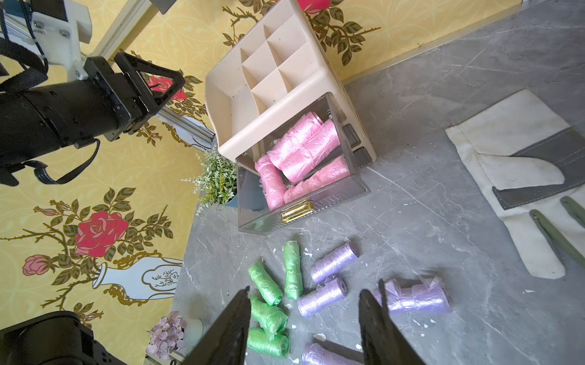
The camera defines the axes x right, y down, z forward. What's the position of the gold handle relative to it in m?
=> (0.004, 0.032, 0.265)
